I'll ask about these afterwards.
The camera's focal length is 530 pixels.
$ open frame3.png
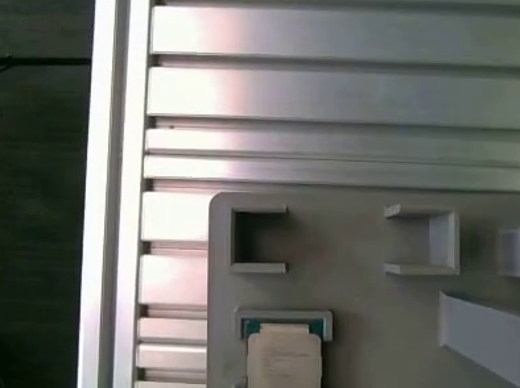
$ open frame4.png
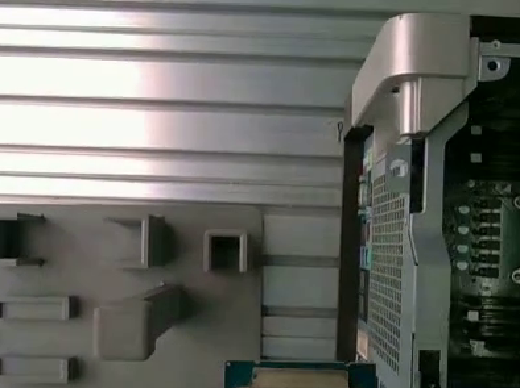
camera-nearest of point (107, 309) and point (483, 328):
Point (107, 309)
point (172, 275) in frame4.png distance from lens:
40.3 cm
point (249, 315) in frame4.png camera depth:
39.9 cm
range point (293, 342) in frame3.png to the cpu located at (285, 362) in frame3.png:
1.2 cm
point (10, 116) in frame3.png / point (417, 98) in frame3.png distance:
112.8 cm
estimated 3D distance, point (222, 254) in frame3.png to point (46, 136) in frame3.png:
102.5 cm
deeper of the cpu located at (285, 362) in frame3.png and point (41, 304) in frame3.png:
Point (41, 304) in frame3.png
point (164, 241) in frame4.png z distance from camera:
40.5 cm
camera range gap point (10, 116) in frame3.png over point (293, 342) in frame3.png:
92.8 cm
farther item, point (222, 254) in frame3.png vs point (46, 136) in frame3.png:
Point (46, 136) in frame3.png
